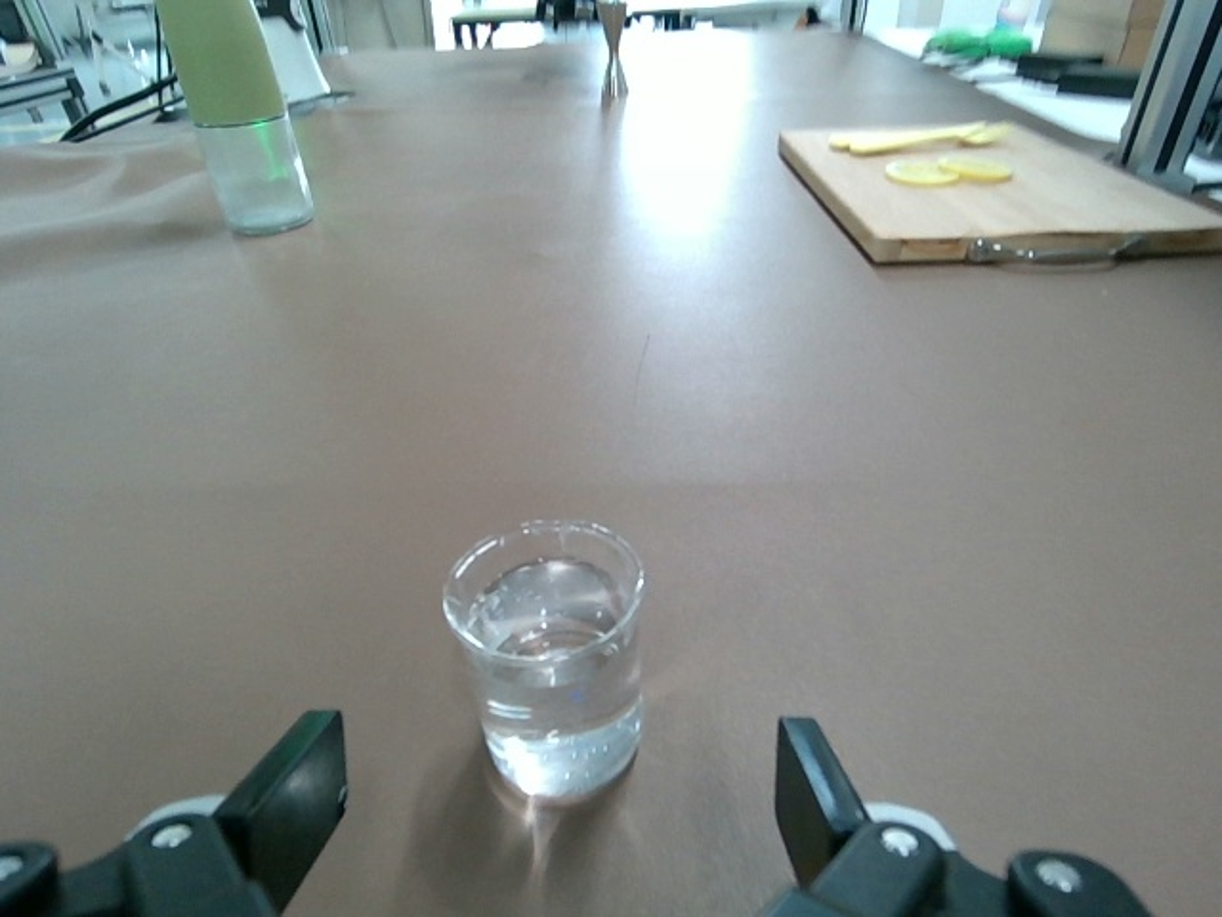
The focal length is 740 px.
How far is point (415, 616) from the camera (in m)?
0.249
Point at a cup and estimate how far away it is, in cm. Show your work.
Pixel: (541, 600)
Opposite edges: (544, 522), (544, 801)
Span in the image = 801 − 522 = 279 px
True span ≈ 7.5 cm
Distance from the camera = focal length × true span ÷ span in the image = 740 × 7.5 ÷ 279 = 19.9 cm
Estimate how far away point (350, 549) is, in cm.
27.8
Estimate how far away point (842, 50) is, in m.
1.366
